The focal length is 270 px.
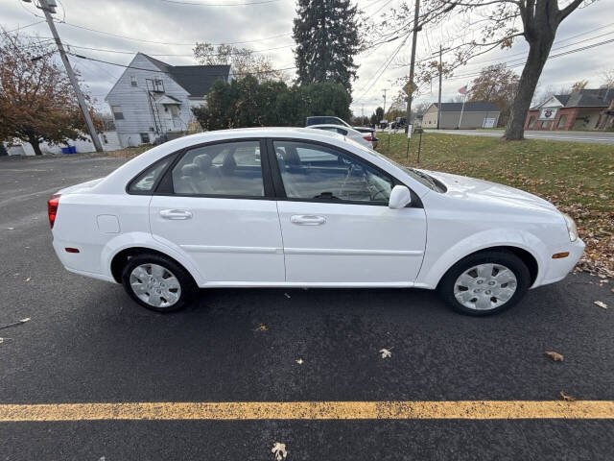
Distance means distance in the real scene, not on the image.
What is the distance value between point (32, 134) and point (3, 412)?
2746cm

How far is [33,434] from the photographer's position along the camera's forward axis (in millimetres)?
1596

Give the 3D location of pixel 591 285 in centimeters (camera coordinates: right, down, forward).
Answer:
(310, 60, 290)

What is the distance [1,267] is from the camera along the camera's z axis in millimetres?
3562

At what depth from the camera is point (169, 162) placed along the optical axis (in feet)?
7.54

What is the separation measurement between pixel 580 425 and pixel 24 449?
3263mm

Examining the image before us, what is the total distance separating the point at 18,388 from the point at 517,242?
397 cm

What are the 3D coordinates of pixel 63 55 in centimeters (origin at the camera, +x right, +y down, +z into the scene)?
(-1547, -1114, 1689)

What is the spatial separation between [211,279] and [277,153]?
1.30m

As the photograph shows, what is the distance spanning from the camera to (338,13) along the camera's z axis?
101ft

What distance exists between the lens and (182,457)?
148 cm

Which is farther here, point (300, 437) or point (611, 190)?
point (611, 190)

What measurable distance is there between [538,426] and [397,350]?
891mm

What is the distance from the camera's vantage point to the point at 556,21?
8.76 m

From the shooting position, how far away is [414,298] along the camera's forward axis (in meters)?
2.77

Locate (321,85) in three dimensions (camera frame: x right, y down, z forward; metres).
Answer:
(1.20, -11.66, 21.44)

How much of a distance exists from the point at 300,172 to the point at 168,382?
1.91m

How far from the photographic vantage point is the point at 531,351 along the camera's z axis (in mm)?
2119

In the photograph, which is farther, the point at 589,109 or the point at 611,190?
the point at 589,109

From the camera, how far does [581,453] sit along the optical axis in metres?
1.46

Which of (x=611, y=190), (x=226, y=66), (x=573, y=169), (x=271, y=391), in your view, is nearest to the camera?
(x=271, y=391)

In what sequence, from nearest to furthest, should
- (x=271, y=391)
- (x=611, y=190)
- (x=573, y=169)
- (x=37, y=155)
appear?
(x=271, y=391) → (x=611, y=190) → (x=573, y=169) → (x=37, y=155)

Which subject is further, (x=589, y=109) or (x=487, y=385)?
(x=589, y=109)
